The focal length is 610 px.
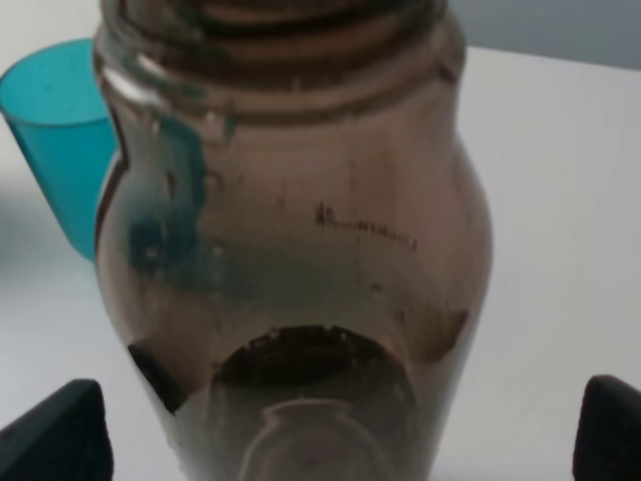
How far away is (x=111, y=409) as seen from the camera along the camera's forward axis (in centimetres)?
25.6
